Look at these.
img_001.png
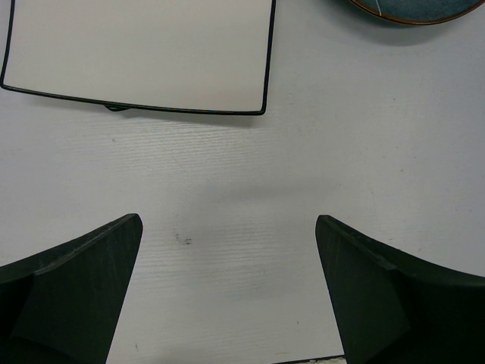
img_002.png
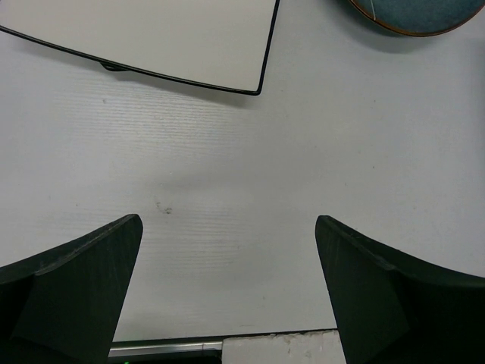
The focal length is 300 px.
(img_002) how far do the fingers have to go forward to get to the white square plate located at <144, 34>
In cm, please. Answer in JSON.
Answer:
{"value_cm": 17.0}
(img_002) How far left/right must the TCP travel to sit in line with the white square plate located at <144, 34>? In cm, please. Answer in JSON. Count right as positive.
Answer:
{"right_cm": -7.4}
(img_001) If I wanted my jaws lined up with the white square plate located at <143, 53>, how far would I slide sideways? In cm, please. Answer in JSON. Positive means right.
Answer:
{"right_cm": -7.4}
